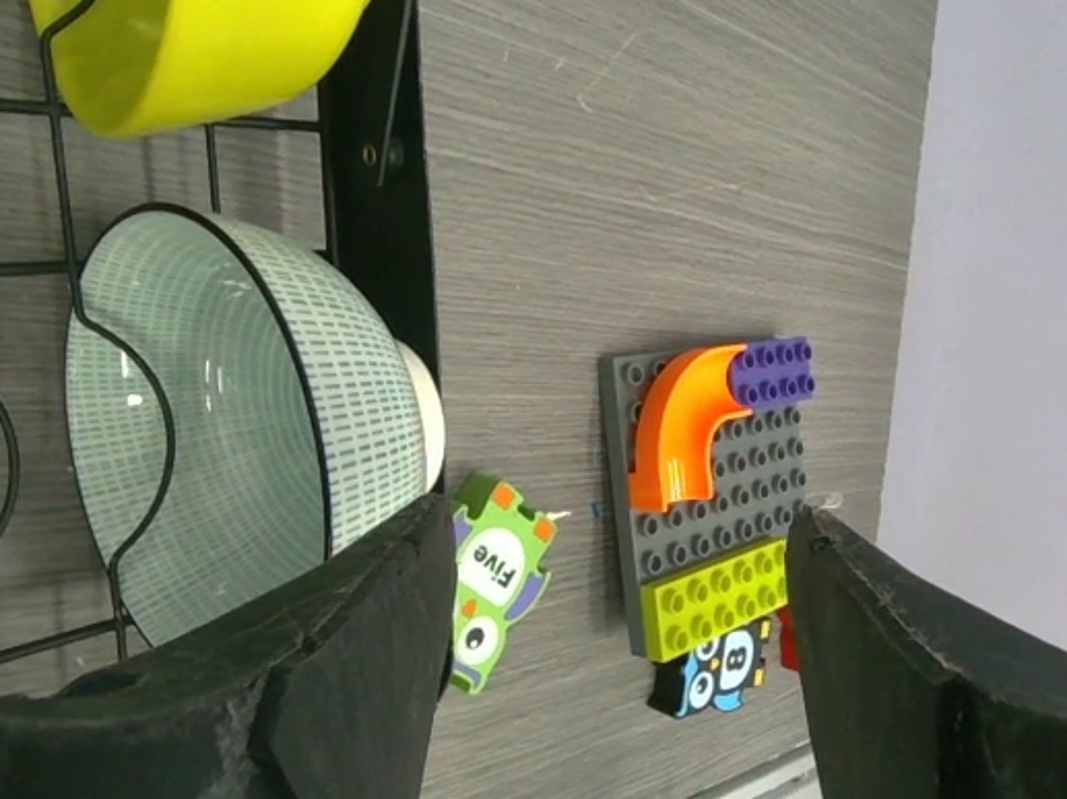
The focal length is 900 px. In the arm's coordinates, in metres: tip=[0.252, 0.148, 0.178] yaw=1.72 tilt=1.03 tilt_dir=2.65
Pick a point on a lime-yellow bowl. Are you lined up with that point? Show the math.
Lime-yellow bowl: at (213, 29)
Spot straight below the gripper: (305, 452)
Gap right in the image: about -0.038 m
Gap up in the image: about 0.087 m
Image right, in the arm's axes = (cos(yaw), sin(yaw)) = (cos(1.72), sin(1.72)) = (-0.149, 0.989)
Image up, in the arm's axes = (-sin(yaw), cos(yaw)) = (-0.989, -0.149)
Move = gap right * image right + gap up * image up = -0.038 * (-0.149, 0.989) + 0.087 * (-0.989, -0.149) = (-0.080, -0.051) m
New position = tip + move = (0.252, 0.148) + (-0.080, -0.051) = (0.172, 0.097) m
Length of the move = sqrt((-0.080)^2 + (-0.051)^2) = 0.095 m
Lined up (within 0.02 m)? 0.095 >= 0.02, so no
